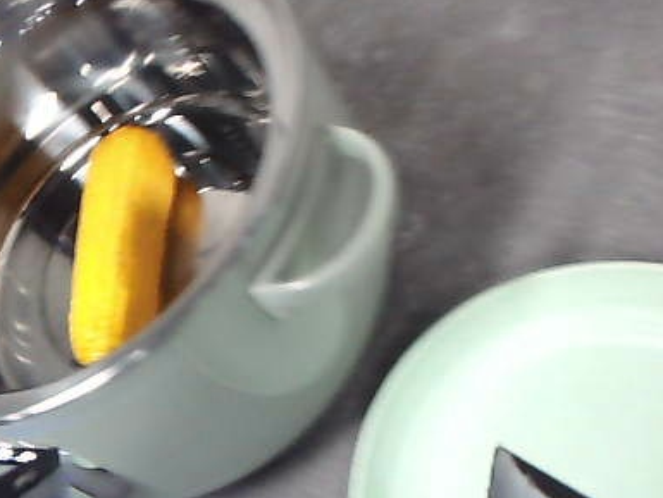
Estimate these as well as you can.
Measure the sideways offset of the corn at (130, 192) from the jaws.
1: left: 7.0 cm
2: right: 7.0 cm
1

Is the plate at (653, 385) rightward of where the gripper currently is?
1: No
2: Yes
2

Along the gripper's pointing direction, would the plate lie beyond a 31 cm advance?
1: Yes
2: No
2

If the hand keeps moving straight where it points, how far until the fingertips are level with the corn at (130, 192)?
1: 43.8 cm
2: 25.2 cm
2

